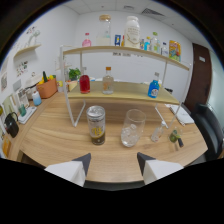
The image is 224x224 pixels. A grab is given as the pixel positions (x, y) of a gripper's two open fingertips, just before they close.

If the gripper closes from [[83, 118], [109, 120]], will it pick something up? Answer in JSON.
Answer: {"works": true}

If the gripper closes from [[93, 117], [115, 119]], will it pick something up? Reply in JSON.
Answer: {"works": false, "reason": "finger_hits_object"}

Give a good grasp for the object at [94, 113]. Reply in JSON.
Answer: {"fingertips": [[84, 119], [108, 117]]}

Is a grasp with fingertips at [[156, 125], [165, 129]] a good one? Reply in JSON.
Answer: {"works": true}

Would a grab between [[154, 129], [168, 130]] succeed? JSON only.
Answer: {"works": true}

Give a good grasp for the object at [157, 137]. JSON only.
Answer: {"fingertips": [[154, 126], [168, 131]]}

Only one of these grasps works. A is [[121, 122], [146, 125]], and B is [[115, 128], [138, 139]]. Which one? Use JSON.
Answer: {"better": "A", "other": "misses"}

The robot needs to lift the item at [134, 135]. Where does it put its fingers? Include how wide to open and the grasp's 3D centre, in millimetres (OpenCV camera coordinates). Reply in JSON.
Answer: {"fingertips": [[121, 119], [147, 126]], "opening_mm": 85, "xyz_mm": [71, 33, 270]}

